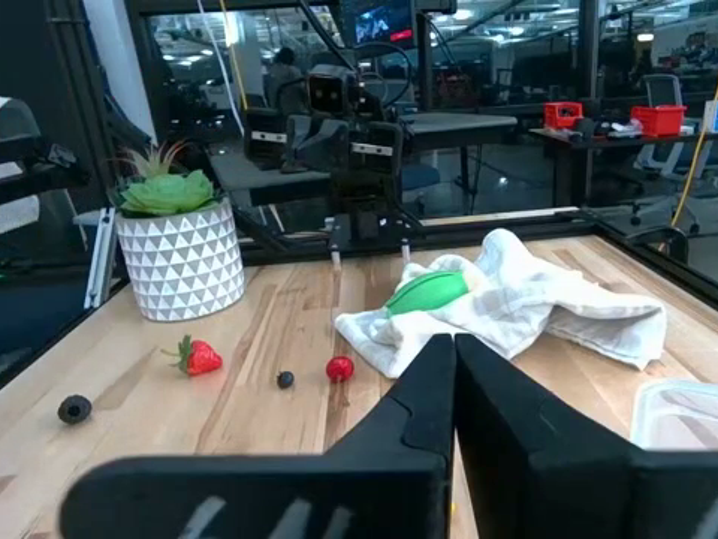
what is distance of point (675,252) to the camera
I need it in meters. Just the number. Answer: 0.631
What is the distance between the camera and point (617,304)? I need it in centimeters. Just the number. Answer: 40.9
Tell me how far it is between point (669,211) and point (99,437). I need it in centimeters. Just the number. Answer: 427.3
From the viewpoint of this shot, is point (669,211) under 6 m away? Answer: yep
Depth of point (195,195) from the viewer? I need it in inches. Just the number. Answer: 23.2
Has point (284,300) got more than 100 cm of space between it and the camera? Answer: nope
